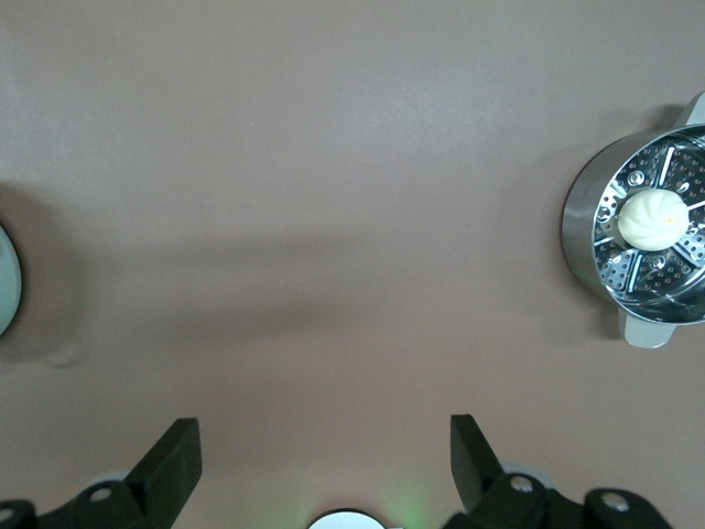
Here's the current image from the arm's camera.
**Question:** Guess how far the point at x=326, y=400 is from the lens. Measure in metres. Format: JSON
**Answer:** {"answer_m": 0.626}

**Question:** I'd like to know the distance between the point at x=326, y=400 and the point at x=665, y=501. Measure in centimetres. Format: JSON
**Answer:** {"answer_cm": 56.0}

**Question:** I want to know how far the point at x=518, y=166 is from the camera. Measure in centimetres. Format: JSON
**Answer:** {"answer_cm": 55.4}

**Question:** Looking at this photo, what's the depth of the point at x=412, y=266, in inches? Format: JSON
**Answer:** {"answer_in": 22.9}

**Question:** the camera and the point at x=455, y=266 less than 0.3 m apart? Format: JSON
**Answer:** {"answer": false}

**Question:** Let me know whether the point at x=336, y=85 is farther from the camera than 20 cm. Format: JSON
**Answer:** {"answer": true}

